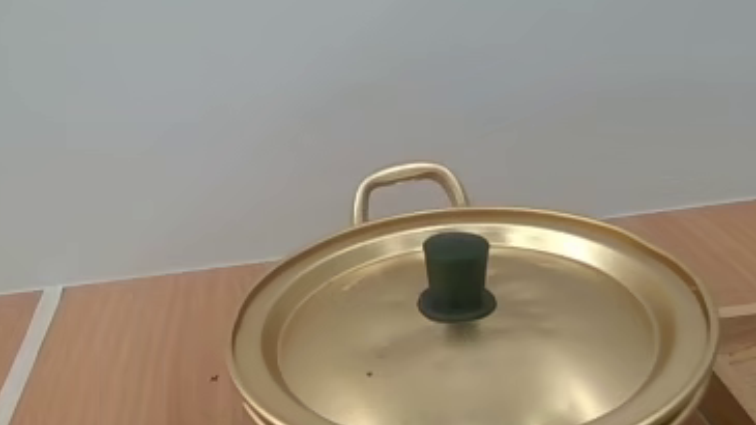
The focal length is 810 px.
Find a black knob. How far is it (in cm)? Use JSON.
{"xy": [452, 297], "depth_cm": 27.7}
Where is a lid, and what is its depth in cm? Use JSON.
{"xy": [435, 338], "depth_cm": 27.2}
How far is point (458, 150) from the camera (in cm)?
47.5
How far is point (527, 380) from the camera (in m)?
0.251
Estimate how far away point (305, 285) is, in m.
0.320
